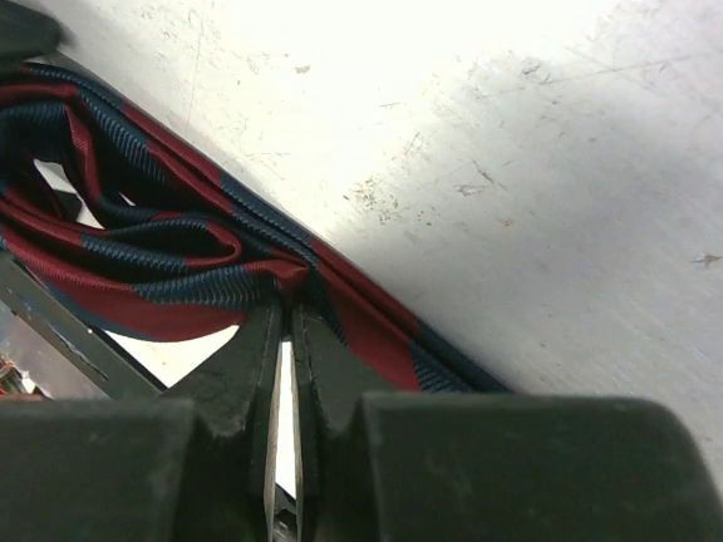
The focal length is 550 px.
What lateral offset separates the fabric at (196, 252) from the gripper's fingertips? Report lengths in metres.
=> 0.023 m to the left
Tell me the distance from the camera to the fabric at (196, 252). Report lengths in metres.
=> 0.142 m
